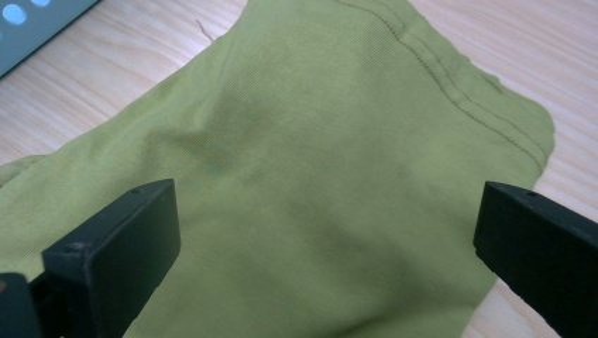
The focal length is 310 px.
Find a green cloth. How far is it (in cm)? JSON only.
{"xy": [318, 175], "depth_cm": 12.5}
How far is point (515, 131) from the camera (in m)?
0.148
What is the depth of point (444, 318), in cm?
12.4
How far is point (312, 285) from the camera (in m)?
0.114
